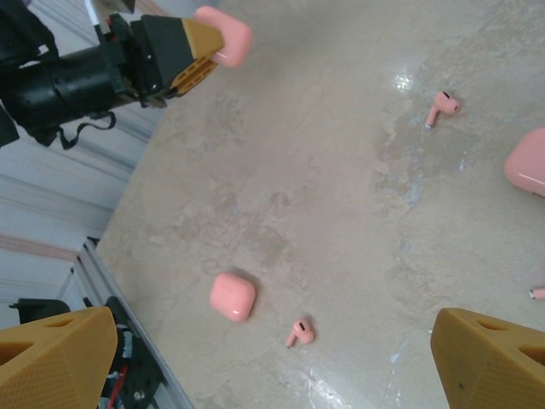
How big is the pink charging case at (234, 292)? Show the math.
Actual size ≈ 4.4 cm
Endpoints: (223, 315), (241, 278)
Apparent size = √((241 − 223)² + (315 − 278)²) = 41 px
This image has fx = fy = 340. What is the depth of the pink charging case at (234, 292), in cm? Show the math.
Distance = focal length × actual size / apparent size = 340 × 4.4 / 41 = 36.5 cm
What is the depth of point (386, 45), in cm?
36.0
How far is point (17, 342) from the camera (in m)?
0.072
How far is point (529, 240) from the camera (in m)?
0.226
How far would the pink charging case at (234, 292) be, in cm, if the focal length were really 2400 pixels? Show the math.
Distance = focal length × actual size / apparent size = 2400 × 4.4 / 41 = 257.6 cm
